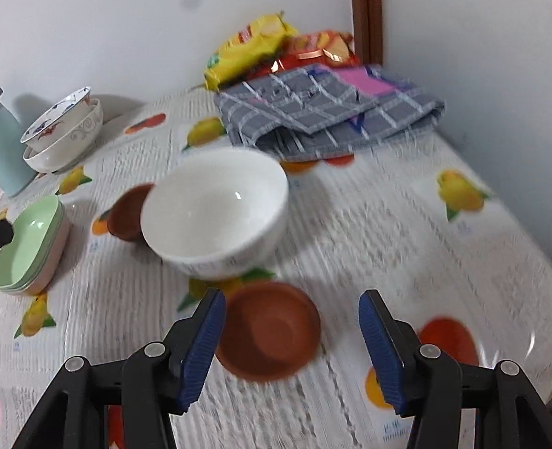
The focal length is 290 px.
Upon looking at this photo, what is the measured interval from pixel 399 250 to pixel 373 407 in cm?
12.5

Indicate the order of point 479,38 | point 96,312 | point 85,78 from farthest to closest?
1. point 85,78
2. point 479,38
3. point 96,312

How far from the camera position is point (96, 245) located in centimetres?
28.9

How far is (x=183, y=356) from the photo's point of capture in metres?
0.071

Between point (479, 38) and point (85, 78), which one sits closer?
point (479, 38)

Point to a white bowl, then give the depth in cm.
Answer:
(217,210), 26.5 cm

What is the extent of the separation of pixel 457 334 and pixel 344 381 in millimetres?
87

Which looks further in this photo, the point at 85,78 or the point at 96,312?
the point at 85,78

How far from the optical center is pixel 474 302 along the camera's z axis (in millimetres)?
173

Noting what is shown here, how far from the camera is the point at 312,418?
0.154 metres

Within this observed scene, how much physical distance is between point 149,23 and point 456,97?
60.0 centimetres

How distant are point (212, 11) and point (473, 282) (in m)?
0.621

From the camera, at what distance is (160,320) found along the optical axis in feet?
0.710

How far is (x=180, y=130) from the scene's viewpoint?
0.417 meters

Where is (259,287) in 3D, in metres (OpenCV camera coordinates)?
(-0.011, 0.043, 0.193)

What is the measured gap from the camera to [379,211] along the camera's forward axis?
25.0 centimetres

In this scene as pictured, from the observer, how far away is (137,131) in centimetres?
45.0

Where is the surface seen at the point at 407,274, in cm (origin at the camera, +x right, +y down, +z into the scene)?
(10.1, 3.9, 20.3)

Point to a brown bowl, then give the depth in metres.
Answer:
(127, 214), 0.284 metres
